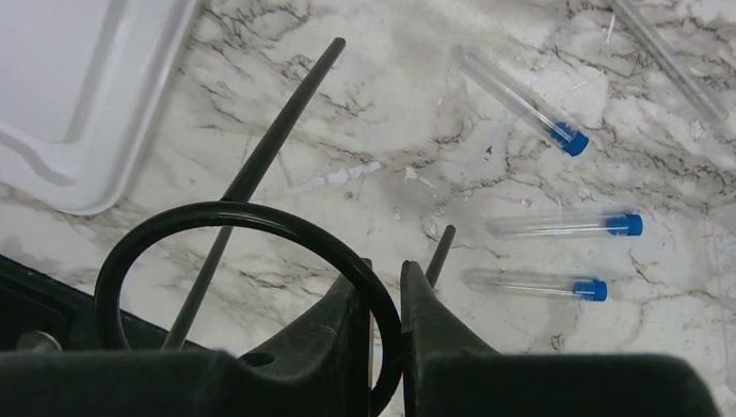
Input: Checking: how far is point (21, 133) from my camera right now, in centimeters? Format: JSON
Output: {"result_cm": 27.4}
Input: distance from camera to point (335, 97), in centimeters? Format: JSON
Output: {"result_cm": 25.7}
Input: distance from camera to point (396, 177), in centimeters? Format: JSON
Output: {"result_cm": 26.8}
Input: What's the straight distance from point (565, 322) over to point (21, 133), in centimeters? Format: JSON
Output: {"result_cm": 34.1}
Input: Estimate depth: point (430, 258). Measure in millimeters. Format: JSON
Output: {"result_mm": 283}
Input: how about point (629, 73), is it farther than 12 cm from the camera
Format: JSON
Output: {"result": true}
